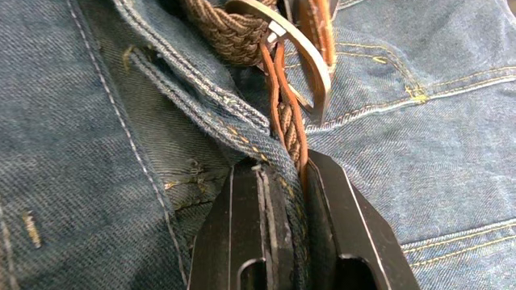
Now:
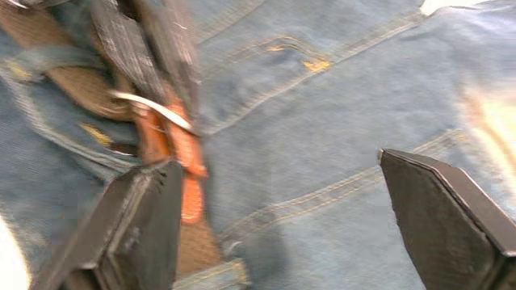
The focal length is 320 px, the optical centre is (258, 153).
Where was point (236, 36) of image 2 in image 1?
hidden
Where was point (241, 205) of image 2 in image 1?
hidden
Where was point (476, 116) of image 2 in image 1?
out of view
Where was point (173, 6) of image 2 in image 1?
out of view
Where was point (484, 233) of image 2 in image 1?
on the gripper
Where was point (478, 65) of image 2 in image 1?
out of view
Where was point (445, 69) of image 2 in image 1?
out of view
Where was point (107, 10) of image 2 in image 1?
out of view
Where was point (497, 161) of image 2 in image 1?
out of view
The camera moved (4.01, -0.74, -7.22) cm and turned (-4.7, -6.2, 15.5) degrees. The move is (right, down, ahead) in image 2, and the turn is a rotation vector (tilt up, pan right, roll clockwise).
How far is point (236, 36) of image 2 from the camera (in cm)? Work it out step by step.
Match in image 1: hidden, so can't triangulate
Depth ≈ 24.6 cm
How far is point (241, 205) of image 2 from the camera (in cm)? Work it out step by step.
Match in image 1: hidden, so can't triangulate
Depth ≈ 18.0 cm
